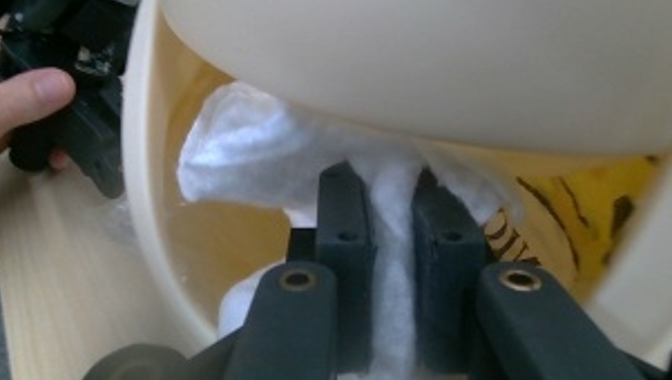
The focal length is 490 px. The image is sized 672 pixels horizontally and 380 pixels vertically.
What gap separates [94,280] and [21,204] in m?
0.082

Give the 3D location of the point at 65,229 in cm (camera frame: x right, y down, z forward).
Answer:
(-15.7, 2.3, 28.2)

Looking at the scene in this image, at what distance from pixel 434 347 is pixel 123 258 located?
0.749 feet

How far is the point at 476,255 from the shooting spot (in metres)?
0.076

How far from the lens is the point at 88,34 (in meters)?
0.229

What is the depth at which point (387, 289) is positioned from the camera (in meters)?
0.086

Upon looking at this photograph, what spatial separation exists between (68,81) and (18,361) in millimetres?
142

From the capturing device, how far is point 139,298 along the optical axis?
25.4 centimetres

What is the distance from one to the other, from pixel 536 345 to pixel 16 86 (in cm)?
23.5

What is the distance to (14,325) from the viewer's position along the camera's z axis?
255 mm

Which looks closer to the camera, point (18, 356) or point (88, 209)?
point (18, 356)

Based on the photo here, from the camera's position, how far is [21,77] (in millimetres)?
213

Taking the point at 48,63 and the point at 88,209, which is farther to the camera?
the point at 88,209

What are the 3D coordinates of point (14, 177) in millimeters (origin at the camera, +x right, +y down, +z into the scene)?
(-206, -8, 309)

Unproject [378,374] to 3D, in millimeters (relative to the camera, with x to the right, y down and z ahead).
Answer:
(7, 32, 86)

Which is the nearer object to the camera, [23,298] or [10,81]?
[10,81]

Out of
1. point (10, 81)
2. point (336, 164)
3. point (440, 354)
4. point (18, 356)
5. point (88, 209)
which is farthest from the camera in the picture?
point (88, 209)

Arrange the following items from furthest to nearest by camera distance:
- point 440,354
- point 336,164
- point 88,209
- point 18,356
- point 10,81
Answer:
point 88,209 → point 18,356 → point 10,81 → point 336,164 → point 440,354

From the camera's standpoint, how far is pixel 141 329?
244 mm

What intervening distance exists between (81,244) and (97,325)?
2.01 inches

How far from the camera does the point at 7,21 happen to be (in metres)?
0.229

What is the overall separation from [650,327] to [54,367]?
0.255m

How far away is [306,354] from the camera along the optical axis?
5.6 cm
